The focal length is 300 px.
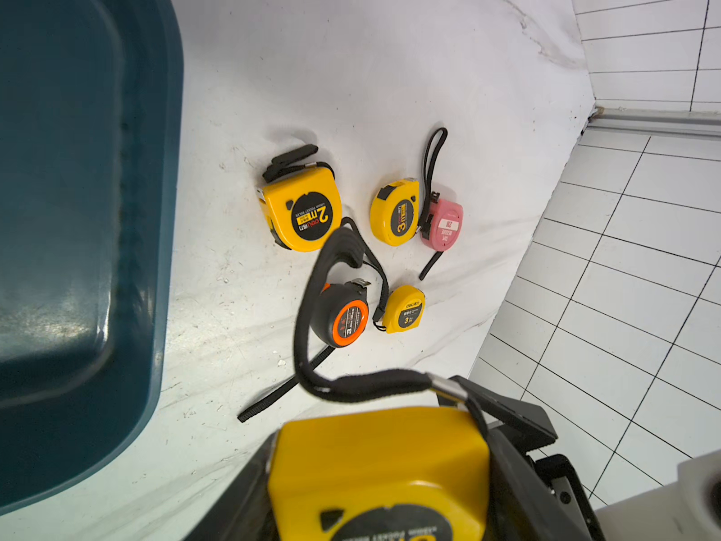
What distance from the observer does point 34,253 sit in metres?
0.170

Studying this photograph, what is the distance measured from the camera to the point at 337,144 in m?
0.257

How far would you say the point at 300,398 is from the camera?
34.7 centimetres

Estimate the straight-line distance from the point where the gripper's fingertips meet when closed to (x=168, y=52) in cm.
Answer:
15.8

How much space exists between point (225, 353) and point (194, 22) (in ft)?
0.716

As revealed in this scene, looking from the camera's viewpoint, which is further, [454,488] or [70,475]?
[70,475]

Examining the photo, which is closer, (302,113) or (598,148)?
(302,113)

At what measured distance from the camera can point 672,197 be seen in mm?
528

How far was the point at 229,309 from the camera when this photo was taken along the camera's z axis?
0.830ft

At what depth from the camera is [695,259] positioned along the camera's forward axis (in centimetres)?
49.5

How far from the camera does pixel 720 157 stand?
491mm

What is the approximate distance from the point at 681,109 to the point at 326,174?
0.686m

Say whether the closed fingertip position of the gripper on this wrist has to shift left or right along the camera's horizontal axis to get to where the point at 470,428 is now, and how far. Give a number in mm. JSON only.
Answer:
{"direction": "right", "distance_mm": 25}

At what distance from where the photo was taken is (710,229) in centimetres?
48.8

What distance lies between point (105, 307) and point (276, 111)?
164mm

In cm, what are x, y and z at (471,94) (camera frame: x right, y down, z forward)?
(12.6, -18.6, 33.7)

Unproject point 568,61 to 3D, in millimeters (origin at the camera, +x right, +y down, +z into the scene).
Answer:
(315, -295, 442)

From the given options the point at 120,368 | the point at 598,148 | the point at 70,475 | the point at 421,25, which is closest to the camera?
the point at 70,475

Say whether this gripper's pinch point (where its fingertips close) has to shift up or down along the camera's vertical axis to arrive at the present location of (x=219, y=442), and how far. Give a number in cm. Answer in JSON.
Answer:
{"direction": "down", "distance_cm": 10.3}

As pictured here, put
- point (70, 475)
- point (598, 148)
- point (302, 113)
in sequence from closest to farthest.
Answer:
point (70, 475)
point (302, 113)
point (598, 148)

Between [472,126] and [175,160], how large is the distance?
1.084 ft

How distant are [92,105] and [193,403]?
210 millimetres

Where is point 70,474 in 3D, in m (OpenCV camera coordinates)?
(-0.148, 0.097, 0.162)

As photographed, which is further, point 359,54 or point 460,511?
point 359,54

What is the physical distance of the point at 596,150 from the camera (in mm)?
620

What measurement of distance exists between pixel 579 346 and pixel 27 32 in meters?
0.782

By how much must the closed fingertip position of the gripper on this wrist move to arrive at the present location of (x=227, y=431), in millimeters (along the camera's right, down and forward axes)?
(-132, 94, 204)
